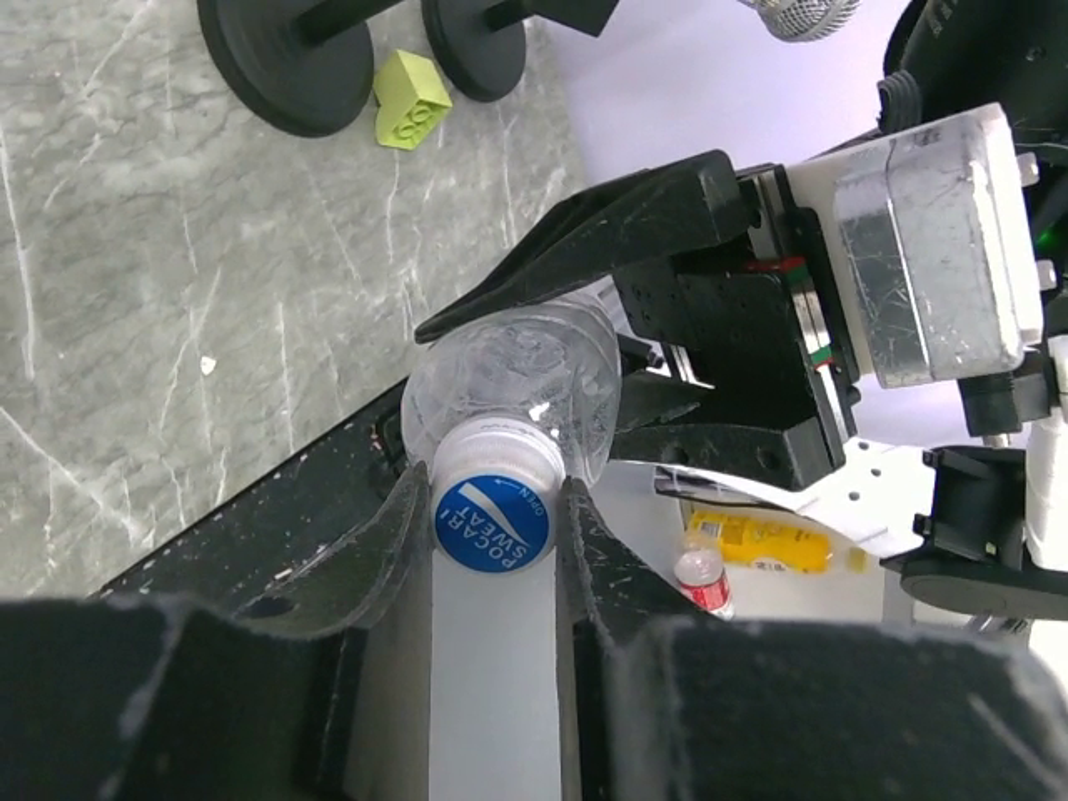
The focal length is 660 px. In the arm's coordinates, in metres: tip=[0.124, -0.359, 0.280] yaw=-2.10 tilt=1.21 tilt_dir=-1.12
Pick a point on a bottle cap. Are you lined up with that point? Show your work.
Bottle cap: at (498, 466)
Spot straight below the gripper: (505, 482)
Error right in the image: about -0.009 m
Error up in the image: about 0.004 m
Image right, in the arm's axes = (cos(yaw), sin(yaw)) = (cos(-2.10), sin(-2.10)) = (-0.505, -0.863)
Image up, in the arm's axes = (-sin(yaw), cos(yaw)) = (0.863, -0.505)
Move = error right * image right + error up * image up = -0.009 * (-0.505, -0.863) + 0.004 * (0.863, -0.505) = (0.008, 0.006) m
Goal = tip + move = (0.124, -0.359) + (0.008, 0.006) = (0.132, -0.353) m
Distance to move = sqrt(0.008^2 + 0.006^2) = 0.010 m
Lined up (within 0.02 m)? 0.010 < 0.02, so yes
